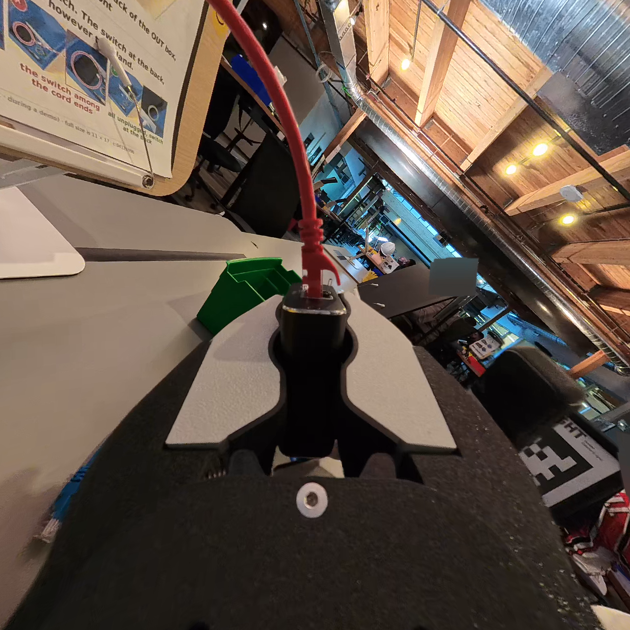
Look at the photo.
From the camera's point of view, which is nearer: the spot at pixel x=366, y=422 or the spot at pixel x=626, y=143? the spot at pixel x=366, y=422
Between the spot at pixel x=144, y=128 and the spot at pixel x=537, y=162, what's closest to the camera? the spot at pixel x=144, y=128
Find the distance between the spot at pixel x=93, y=6 and the camera. 17.8cm
What's the depth of the spot at pixel x=472, y=436 in this frame? 6.5cm
